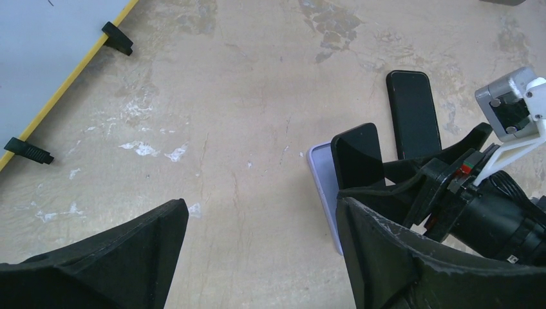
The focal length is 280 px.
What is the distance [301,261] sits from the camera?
0.342m

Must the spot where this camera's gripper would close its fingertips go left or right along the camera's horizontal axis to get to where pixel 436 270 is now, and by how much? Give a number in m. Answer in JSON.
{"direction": "right", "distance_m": 0.043}

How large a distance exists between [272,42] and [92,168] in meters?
0.275

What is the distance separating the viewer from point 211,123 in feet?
1.123

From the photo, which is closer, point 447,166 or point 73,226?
point 447,166

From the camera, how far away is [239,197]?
336 mm

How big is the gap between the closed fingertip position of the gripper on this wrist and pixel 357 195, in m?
0.149

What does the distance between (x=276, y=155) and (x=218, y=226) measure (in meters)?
0.113

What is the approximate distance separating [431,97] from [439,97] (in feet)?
0.103

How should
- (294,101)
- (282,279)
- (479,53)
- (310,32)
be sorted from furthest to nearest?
(479,53)
(310,32)
(294,101)
(282,279)

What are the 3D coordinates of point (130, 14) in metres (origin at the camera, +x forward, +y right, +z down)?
(0.339, -0.182, -0.177)

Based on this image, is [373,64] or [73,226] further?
[373,64]

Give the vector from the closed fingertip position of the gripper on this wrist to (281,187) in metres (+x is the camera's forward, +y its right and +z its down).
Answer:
(0.204, 0.013, 0.013)

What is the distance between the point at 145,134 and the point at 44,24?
0.133m

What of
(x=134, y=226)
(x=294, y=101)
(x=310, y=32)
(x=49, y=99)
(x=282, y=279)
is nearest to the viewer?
(x=134, y=226)

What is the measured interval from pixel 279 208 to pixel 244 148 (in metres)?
0.087

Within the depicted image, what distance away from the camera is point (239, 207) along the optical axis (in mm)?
333

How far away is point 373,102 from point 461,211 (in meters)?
0.247

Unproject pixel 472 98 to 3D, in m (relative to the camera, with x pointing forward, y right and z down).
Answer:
(0.474, 0.338, -0.102)

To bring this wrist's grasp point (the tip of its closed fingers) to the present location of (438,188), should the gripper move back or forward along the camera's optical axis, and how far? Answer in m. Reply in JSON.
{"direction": "forward", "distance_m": 0.044}

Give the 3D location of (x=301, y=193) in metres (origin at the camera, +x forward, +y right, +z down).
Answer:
(0.358, 0.031, 0.047)

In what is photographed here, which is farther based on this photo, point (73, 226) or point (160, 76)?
point (160, 76)

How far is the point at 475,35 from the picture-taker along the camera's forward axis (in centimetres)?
50.5

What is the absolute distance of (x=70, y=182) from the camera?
29.0 centimetres

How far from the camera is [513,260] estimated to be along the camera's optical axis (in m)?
0.196

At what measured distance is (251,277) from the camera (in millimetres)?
323

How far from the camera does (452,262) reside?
63 mm
